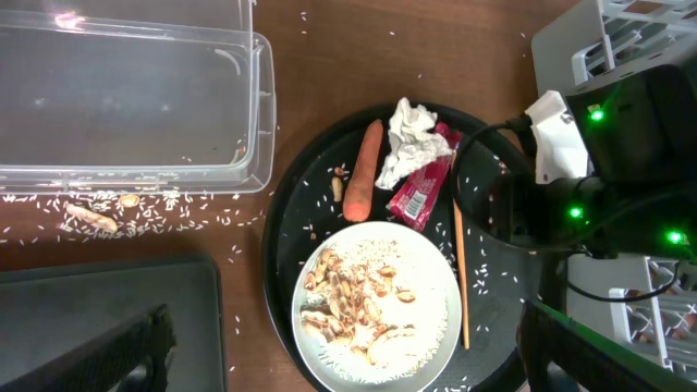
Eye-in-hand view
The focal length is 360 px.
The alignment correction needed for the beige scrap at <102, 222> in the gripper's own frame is 24.8 cm to the left and 10.7 cm down.
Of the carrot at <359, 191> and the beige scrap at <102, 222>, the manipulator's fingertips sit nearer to the carrot.
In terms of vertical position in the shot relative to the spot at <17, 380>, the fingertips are further up.
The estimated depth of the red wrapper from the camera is 41.4 cm.
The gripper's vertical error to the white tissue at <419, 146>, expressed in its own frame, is 5.5 cm down.
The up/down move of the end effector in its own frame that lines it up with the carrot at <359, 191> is 9.2 cm down.
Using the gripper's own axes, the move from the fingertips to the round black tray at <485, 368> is 15.9 cm to the right, 28.7 cm down and 20.8 cm forward.
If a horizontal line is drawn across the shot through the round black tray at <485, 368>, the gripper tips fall above it.
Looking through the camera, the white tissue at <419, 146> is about 40.6 cm away.
